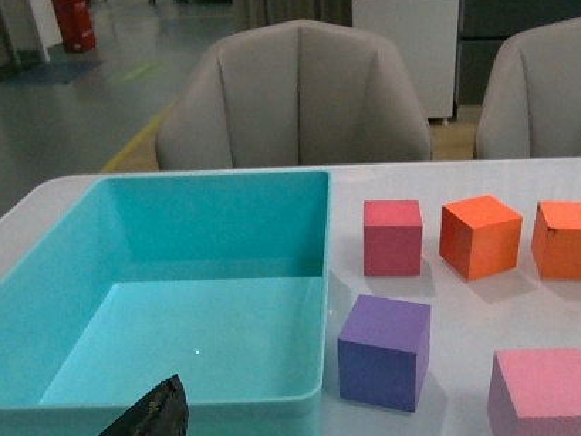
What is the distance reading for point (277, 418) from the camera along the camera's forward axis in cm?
30.4

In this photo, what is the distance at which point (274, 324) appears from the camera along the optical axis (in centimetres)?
52.6

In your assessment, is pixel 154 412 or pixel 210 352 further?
pixel 210 352

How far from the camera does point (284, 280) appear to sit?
59.2 centimetres

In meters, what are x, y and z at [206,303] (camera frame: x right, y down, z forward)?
(-0.081, 0.084, 0.567)

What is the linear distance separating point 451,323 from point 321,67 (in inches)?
26.01

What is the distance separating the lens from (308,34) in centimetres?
106.2

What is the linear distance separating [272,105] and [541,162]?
0.49 meters

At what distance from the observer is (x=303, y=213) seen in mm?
593

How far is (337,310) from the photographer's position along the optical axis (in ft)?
1.77

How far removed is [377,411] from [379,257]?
0.19m

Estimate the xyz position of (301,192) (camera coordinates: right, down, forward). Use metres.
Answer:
(0.013, -0.025, 0.582)

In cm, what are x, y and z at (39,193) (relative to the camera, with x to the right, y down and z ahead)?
(-35.9, -3.3, 85.7)

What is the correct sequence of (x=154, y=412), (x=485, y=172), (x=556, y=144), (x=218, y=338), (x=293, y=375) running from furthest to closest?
1. (x=556, y=144)
2. (x=485, y=172)
3. (x=218, y=338)
4. (x=293, y=375)
5. (x=154, y=412)

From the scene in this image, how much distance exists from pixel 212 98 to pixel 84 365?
654 millimetres

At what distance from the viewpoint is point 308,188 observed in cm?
57.9

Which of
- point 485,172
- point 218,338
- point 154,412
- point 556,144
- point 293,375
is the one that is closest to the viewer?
point 154,412

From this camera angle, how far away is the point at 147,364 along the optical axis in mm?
491

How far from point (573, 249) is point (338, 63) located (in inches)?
24.59

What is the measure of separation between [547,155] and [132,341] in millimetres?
809

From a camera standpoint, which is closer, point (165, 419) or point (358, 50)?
point (165, 419)

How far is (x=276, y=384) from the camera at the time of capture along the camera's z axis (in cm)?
45.3
